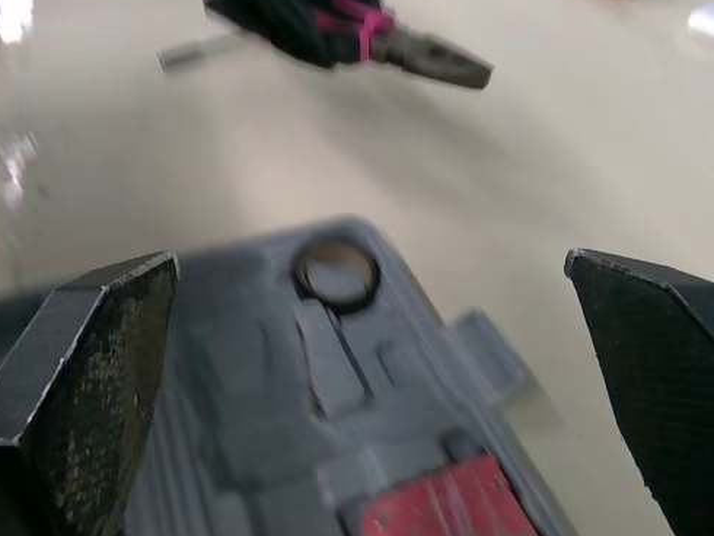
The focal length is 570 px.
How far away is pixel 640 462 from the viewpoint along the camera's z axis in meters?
0.086

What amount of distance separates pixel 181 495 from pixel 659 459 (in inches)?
6.48

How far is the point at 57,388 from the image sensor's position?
0.059 metres

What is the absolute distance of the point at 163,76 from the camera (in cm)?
40.1

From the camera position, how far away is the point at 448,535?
204 mm

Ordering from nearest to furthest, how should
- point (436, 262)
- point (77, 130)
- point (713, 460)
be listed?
point (713, 460), point (436, 262), point (77, 130)

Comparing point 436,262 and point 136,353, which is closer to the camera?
point 136,353

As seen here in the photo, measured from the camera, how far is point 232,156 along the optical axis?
350 mm

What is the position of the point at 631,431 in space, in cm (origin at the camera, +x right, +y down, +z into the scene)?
(4.0, 2.4, 8.8)

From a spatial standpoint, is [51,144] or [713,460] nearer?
[713,460]

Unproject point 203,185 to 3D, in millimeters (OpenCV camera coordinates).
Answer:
(-90, -48, 329)

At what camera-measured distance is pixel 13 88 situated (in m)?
0.381

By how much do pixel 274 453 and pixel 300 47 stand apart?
176mm

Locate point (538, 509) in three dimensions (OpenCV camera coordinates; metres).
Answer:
(0.065, 0.087, 0.215)

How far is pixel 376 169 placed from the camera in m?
0.355

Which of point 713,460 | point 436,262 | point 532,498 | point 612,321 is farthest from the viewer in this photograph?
point 436,262

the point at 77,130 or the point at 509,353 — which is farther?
the point at 77,130

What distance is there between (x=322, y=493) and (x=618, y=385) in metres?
0.150

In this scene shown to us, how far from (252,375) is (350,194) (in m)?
0.134

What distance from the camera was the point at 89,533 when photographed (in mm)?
65

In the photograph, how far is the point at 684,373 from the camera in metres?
0.075

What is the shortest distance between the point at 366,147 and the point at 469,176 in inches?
2.68

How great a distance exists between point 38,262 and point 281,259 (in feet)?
0.408
